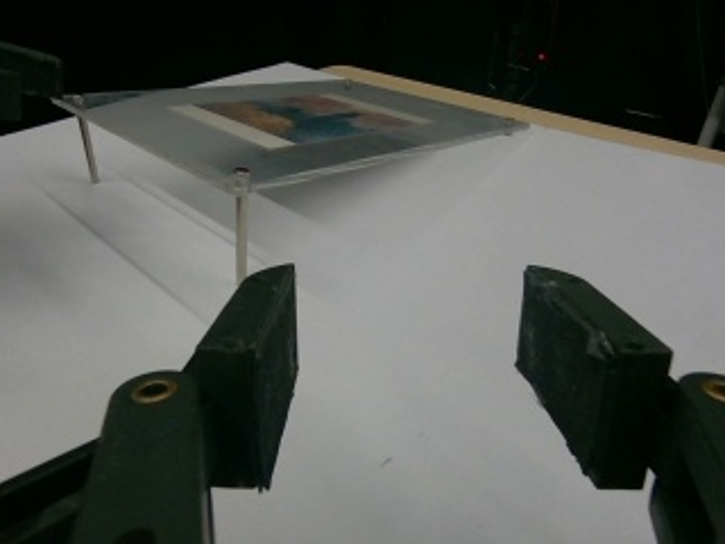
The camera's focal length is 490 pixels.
<question>For this photo, is point x=712, y=78 or point x=134, y=173 closer to the camera?
[a] point x=134, y=173
[b] point x=712, y=78</question>
<answer>a</answer>
<question>What distance is there between point x=320, y=264 and point x=619, y=479?
[a] 2149 mm
[b] 509 mm
[c] 248 mm
[d] 1046 mm</question>
<answer>c</answer>
<question>the depth at point x=209, y=381?
[a] 271 mm
[b] 72 mm
[c] 140 mm</question>
<answer>b</answer>
<question>How far does point x=320, y=264 lie from the point of view of this shot?
[a] 311 mm
[b] 164 mm</question>
<answer>a</answer>
<question>How far apart, point to point, are point x=209, y=381 and point x=134, y=173?
[a] 413 mm
[b] 740 mm</question>
<answer>a</answer>
